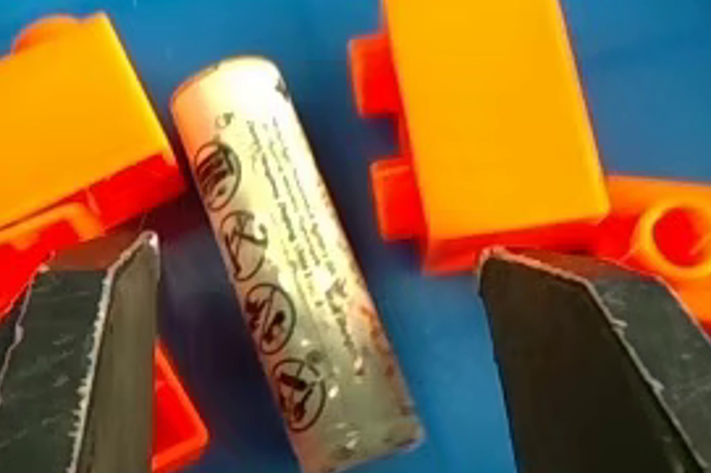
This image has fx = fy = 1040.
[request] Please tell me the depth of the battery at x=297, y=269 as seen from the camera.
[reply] Approx. 10.7 centimetres.
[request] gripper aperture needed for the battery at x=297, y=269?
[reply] Approx. 1.3 centimetres.
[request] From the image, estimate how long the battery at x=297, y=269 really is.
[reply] Approx. 4.5 centimetres.
